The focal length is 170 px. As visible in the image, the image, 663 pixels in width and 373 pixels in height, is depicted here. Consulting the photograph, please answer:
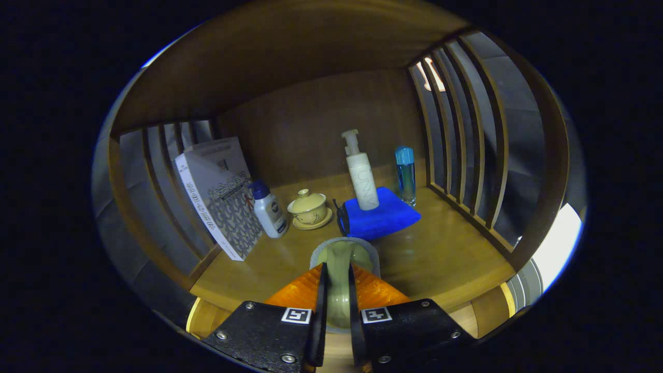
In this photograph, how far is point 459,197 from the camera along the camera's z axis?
262 mm

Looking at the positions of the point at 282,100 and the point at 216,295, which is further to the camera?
the point at 282,100

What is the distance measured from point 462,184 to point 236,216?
1.406ft

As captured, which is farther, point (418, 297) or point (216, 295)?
point (216, 295)

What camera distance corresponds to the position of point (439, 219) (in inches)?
10.59

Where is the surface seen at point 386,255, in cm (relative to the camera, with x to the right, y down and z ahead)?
(7.5, 10.6, 23.0)

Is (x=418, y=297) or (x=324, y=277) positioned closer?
(x=324, y=277)

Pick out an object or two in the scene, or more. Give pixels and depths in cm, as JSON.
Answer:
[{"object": "folded blue cloth", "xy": [380, 217], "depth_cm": 29.2}, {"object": "glossy wooden countertop", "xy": [440, 259], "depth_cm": 18.8}]

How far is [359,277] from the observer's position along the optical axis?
0.358ft

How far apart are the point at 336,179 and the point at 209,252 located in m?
0.367

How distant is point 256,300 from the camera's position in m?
0.177

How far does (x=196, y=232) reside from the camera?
25.6 cm

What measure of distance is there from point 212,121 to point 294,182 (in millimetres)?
318

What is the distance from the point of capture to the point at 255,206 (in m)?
0.296

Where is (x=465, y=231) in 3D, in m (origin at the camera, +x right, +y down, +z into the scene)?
(0.216, 0.074, 0.216)

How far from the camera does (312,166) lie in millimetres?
399

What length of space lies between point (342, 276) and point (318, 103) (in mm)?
378

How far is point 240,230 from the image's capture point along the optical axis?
0.936 ft
